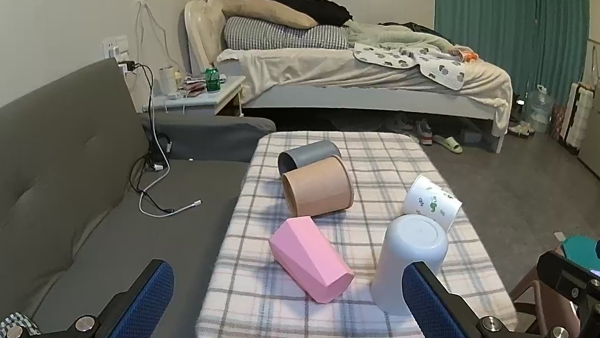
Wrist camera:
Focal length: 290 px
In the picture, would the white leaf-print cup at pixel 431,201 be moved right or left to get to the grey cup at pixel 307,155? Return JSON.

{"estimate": "left"}

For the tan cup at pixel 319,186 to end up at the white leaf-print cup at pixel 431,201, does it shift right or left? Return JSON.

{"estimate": "right"}

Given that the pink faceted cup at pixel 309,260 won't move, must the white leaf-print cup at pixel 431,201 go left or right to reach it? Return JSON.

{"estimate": "left"}

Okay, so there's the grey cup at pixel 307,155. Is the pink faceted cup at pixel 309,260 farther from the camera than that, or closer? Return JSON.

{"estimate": "closer"}

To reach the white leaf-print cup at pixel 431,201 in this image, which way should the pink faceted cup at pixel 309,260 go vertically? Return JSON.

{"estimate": "up"}

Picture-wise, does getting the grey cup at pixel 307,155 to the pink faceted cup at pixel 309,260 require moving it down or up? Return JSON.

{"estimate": "down"}

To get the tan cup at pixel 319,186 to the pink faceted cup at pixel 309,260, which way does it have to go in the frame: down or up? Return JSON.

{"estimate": "down"}

